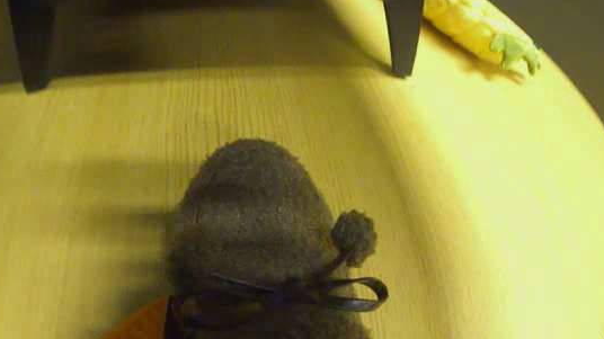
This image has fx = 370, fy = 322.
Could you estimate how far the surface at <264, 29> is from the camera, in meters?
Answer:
Approx. 0.339 meters.
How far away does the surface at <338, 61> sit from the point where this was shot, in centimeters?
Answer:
Approx. 32.6 centimeters.
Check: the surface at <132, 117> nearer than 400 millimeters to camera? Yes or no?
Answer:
Yes.
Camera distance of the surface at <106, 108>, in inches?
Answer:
Approx. 9.6 inches.
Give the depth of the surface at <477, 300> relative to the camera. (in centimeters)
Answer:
Approx. 21.2 centimeters.
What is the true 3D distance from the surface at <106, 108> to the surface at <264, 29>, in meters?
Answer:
Approx. 0.181 meters.
